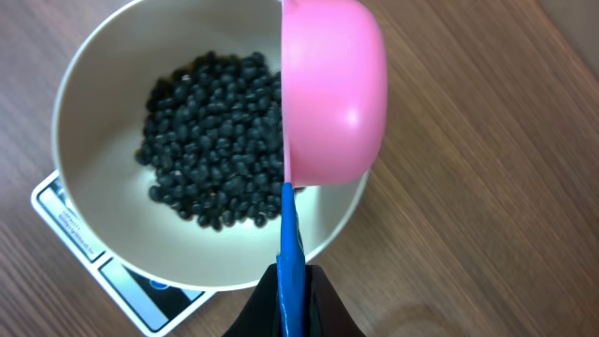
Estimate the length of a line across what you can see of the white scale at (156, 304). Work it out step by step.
Actual size ~ 15.0 cm
Edges: (31, 199), (184, 317)
Size in the image = sqrt((184 - 31)**2 + (317 - 199)**2) = 193 px
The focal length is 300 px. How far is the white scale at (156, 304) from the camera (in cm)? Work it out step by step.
Distance = focal length * actual size / size in the image = 300 * 15.0 / 193 = 23.3 cm
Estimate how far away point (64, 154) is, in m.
0.16
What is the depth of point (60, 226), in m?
0.23
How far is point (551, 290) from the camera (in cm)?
28.7
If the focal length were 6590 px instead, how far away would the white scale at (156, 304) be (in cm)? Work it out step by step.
Distance = focal length * actual size / size in the image = 6590 * 15.0 / 193 = 512.2 cm
